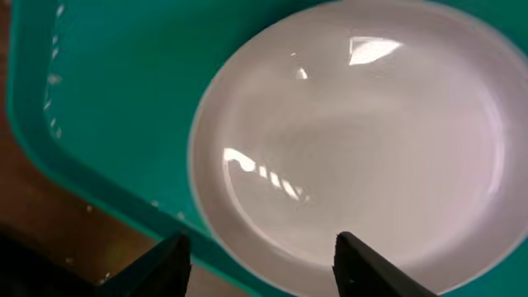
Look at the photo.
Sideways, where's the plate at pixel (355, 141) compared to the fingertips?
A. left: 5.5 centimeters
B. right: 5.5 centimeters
B

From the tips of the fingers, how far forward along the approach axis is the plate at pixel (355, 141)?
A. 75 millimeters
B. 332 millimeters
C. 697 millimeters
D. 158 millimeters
A

